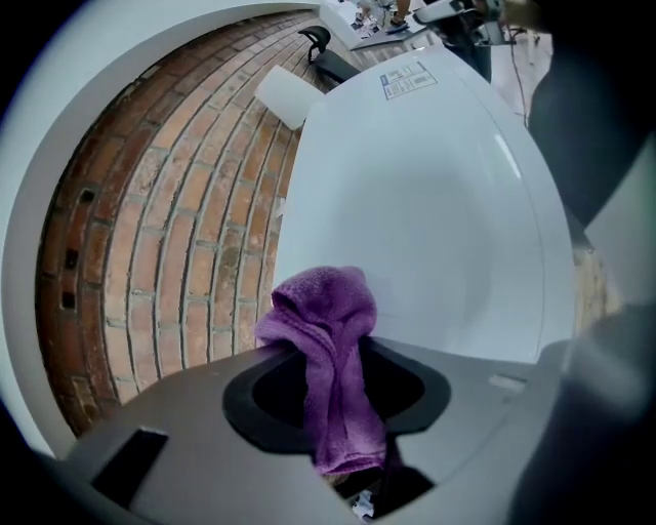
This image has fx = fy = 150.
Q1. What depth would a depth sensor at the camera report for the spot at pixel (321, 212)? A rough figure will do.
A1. approximately 7 inches

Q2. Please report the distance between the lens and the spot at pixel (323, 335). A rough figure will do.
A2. approximately 3 inches

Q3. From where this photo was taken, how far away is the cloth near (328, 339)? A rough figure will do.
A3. approximately 3 inches

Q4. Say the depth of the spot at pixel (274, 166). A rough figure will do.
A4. approximately 16 inches

